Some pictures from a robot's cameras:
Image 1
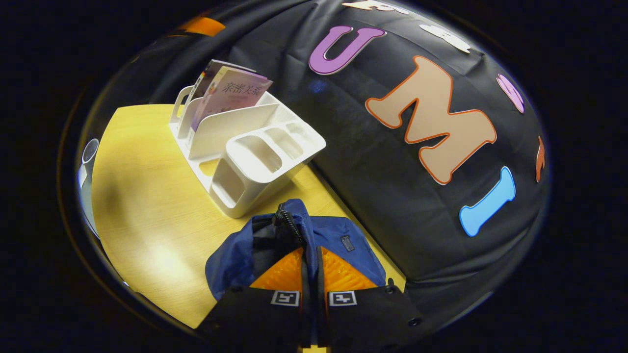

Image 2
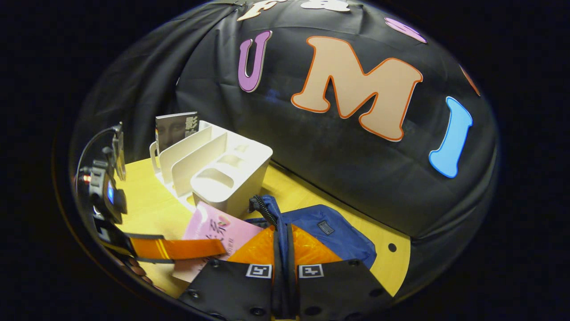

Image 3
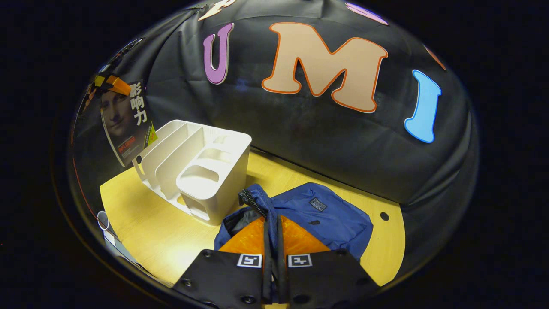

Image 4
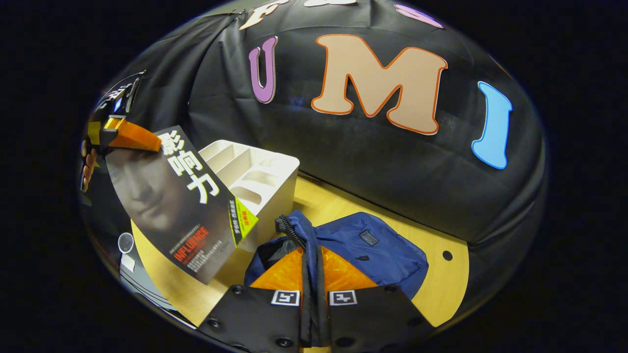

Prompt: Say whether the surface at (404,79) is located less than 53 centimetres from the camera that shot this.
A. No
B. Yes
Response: B.

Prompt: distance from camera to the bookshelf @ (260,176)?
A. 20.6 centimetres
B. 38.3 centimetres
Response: B.

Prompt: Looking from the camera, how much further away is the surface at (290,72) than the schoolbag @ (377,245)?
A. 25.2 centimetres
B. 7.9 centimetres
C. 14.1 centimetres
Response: B.

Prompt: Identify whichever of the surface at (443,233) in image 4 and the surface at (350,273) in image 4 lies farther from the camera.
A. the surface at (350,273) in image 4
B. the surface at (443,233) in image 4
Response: B.

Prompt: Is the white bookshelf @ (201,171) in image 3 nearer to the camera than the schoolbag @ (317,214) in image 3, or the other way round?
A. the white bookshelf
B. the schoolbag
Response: A.

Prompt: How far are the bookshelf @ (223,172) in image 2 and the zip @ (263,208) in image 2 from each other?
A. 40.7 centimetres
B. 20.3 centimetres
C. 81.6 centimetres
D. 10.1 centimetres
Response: B.

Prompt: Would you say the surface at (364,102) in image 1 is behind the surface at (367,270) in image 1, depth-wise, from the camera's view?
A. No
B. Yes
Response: B.

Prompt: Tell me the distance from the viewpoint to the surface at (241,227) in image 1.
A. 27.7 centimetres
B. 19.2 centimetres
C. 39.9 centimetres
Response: A.

